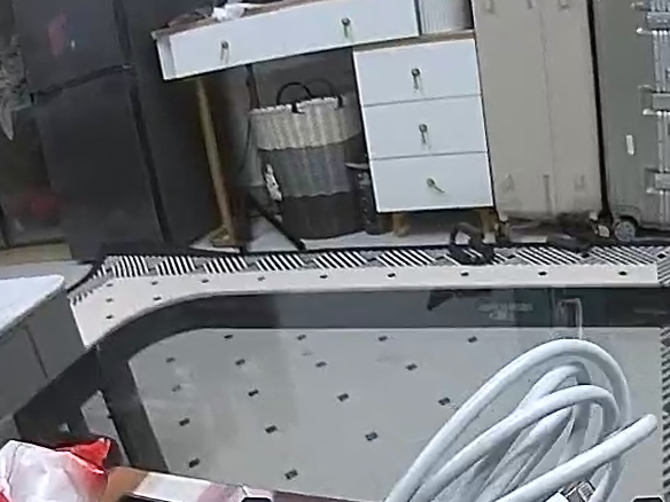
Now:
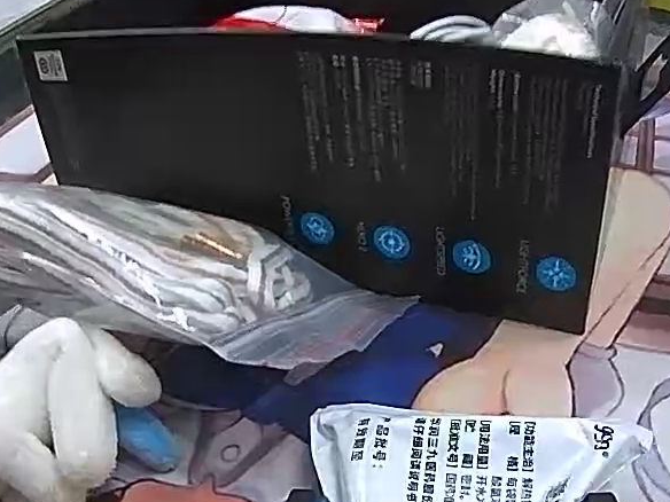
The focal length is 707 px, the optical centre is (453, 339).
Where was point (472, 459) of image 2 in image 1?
out of view
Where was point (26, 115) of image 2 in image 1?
out of view
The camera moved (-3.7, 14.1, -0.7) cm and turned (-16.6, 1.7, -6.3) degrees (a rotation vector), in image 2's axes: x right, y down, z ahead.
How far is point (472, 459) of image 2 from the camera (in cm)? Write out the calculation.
Same point in image 1: out of view, so can't triangulate
Depth ≈ 12.8 cm
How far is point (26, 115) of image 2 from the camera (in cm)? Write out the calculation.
Same point in image 1: out of view, so can't triangulate
Depth ≈ 30.4 cm
